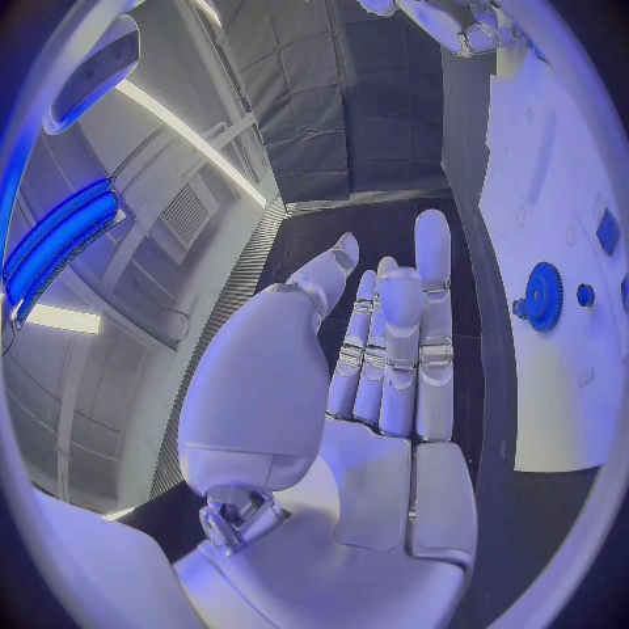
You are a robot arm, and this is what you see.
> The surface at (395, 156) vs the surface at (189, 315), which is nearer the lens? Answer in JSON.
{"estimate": "surface at (395, 156)"}
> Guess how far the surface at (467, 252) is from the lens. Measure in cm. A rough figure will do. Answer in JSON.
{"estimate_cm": 75}
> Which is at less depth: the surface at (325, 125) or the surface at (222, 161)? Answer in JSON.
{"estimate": "surface at (325, 125)"}
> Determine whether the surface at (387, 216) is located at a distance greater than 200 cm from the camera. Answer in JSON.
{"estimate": false}
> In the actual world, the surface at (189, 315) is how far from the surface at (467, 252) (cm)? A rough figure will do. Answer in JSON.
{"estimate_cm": 235}
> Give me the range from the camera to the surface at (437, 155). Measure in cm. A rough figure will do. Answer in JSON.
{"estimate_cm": 78}
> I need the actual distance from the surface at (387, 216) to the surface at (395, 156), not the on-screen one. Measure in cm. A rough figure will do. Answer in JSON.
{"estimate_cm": 32}
